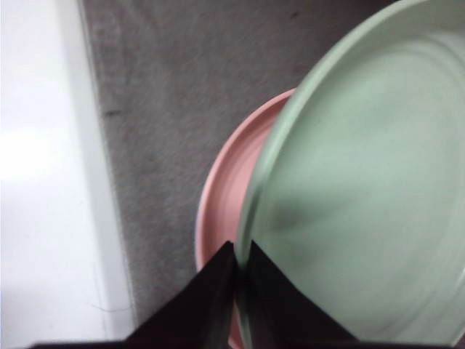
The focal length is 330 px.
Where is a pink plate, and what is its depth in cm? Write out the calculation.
Position in the image: (223, 194)
Opposite edges: (197, 269), (261, 106)
Size in pixels = sqrt((261 - 197)**2 + (269 - 106)**2) = 175 px
Physical size ~ 10.9 cm
Distance = focal length * physical size / size in pixels = 330 * 10.9 / 175 = 20.6 cm
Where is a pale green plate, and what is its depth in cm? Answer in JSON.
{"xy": [354, 206], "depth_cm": 15.2}
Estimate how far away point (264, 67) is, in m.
0.245
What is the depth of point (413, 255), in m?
0.179
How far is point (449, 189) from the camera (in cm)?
17.9
